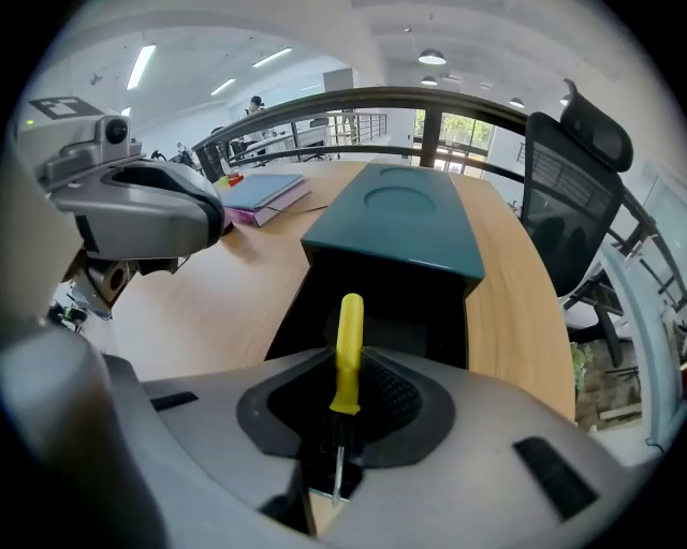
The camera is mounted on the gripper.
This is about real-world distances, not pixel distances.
A straight line from point x=429, y=149 to point x=294, y=175 would be 510 mm long.
The camera is separated from point x=230, y=232 by 297 mm.
The camera sees point x=223, y=286 at a depth of 203 mm.
The distance between the lens and point x=381, y=231 is 140 mm.
Relative to the camera, point x=294, y=175 sits at a depth of 339 mm.
Looking at point x=376, y=322 and point x=429, y=149, the one further back is point x=429, y=149.
Point x=408, y=241 sits 129 mm from the camera.
